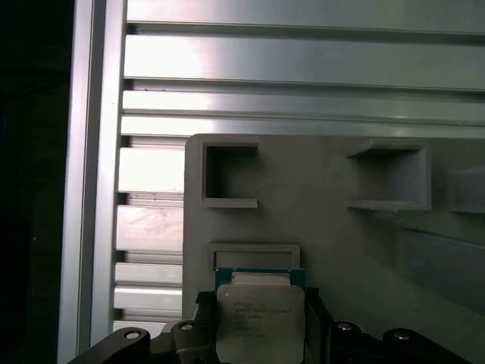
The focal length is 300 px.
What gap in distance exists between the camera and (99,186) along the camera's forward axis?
8.19 inches

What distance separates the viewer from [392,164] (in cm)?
19.0

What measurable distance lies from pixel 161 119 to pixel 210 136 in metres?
0.04

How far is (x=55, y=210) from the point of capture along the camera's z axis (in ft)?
3.43

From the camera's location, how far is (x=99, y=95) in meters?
0.21

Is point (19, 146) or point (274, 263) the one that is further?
point (19, 146)

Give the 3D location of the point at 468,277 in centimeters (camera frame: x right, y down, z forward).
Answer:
(10.6, 4.3, 13.8)

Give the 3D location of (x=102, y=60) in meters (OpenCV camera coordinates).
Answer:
(-0.098, -0.088, 0.211)

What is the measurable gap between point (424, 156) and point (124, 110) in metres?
0.19

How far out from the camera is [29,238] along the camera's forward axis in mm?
1043

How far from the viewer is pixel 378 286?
7.78 inches

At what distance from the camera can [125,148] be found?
0.687 ft

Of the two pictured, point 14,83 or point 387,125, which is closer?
point 387,125

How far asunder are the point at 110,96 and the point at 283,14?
13.5 centimetres

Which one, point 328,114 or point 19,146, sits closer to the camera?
point 328,114

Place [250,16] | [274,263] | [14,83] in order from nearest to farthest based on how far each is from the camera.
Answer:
[274,263] → [250,16] → [14,83]

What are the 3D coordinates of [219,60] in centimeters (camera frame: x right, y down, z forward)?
(-1.5, -8.7, 21.0)

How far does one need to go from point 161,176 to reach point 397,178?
154 mm

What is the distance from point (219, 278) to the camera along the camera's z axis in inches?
6.21

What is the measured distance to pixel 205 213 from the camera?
200mm

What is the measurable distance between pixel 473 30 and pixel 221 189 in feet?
0.68

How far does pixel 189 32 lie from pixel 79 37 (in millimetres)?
78

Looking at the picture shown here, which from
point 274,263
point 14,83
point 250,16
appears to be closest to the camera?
point 274,263
